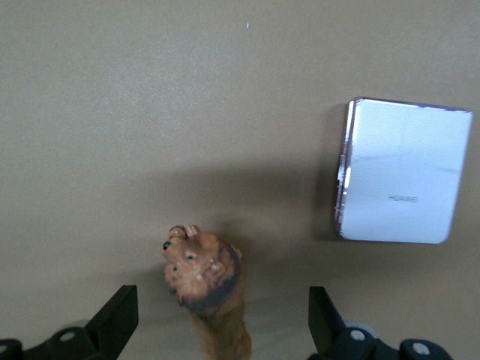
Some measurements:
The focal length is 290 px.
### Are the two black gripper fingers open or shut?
The gripper fingers are open.

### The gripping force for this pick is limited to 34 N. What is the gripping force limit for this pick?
The gripping force limit is 34 N.

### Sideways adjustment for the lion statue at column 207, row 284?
4 mm left.

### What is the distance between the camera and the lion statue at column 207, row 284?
122 mm.

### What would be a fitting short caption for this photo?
Lion figurine and pale, shiny rectangular object

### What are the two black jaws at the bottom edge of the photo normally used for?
Gripping objects

